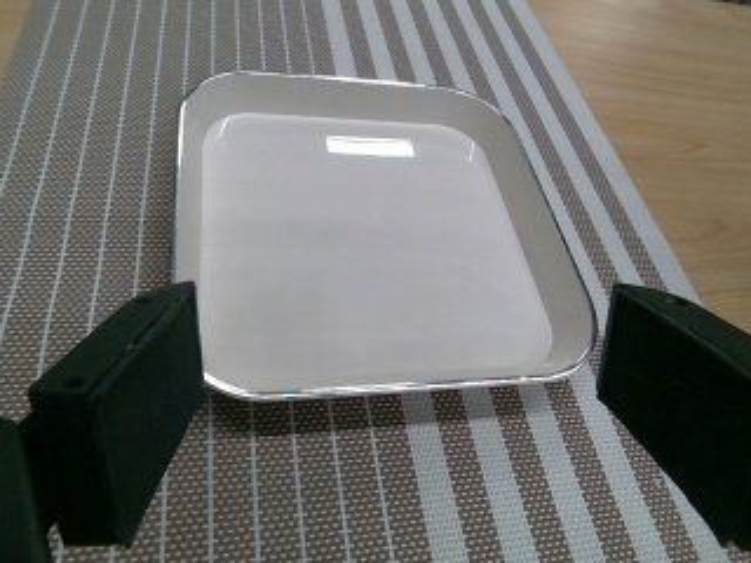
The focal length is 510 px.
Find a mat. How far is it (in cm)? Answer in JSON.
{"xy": [36, 212], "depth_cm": 18.7}
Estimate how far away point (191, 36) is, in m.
0.261
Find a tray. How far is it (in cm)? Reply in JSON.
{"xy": [364, 228], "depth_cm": 21.3}
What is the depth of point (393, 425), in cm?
17.0
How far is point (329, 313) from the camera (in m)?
0.188
